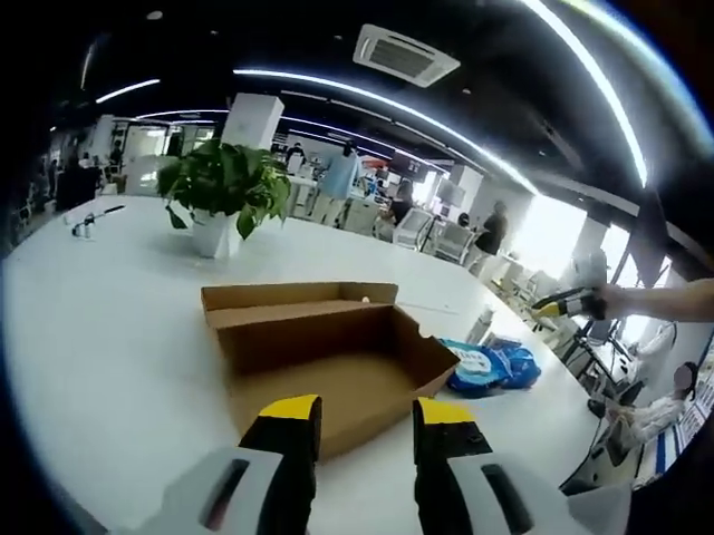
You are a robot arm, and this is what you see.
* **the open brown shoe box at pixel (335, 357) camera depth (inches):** 14.5
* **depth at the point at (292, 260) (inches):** 25.1
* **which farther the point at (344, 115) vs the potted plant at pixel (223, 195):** point at (344, 115)
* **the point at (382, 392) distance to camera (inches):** 13.1
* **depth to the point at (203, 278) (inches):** 16.4
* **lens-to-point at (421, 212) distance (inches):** 102.6
